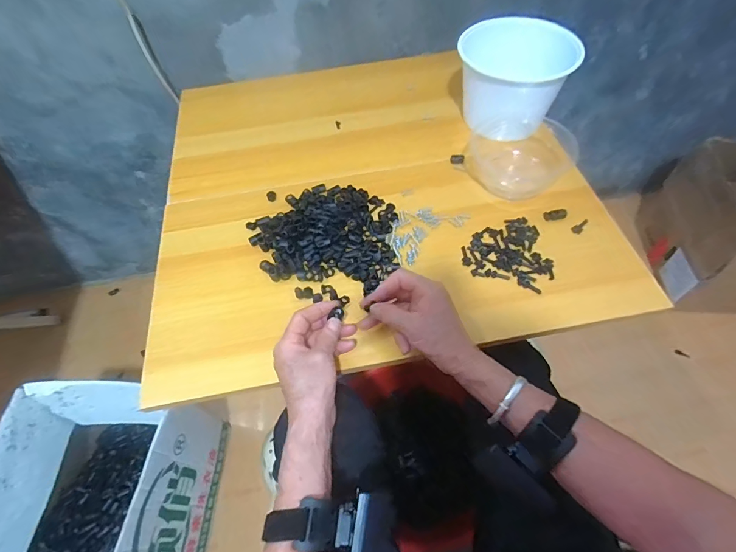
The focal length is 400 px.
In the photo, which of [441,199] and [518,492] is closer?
[518,492]

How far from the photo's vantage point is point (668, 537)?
0.273 m

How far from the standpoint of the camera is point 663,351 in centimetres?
92.9

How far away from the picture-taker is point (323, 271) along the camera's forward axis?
0.499m

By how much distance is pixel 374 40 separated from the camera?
732 mm

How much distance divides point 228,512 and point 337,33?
0.960 meters

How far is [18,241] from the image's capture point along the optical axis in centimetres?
97.2

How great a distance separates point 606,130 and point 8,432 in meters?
1.449

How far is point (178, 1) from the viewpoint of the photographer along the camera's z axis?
629 mm

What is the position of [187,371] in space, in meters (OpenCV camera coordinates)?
(-0.200, 0.106, 0.440)

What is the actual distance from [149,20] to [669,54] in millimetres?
1077

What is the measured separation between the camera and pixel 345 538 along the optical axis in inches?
12.85

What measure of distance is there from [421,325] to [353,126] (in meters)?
0.412

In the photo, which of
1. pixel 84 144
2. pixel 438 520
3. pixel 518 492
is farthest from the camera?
pixel 84 144

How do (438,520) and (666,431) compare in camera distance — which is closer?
(438,520)

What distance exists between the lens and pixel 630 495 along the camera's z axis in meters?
0.295

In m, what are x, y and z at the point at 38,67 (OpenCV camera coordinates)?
(-0.563, -0.357, 0.676)

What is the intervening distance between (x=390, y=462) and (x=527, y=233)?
51.9cm

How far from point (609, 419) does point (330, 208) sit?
2.578 feet

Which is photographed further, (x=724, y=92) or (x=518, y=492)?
(x=724, y=92)

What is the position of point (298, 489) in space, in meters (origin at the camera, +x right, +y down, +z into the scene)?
(-0.055, 0.172, 0.318)

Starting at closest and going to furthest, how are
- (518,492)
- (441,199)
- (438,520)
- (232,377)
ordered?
(518,492), (232,377), (441,199), (438,520)

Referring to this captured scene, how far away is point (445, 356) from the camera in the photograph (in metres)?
0.376
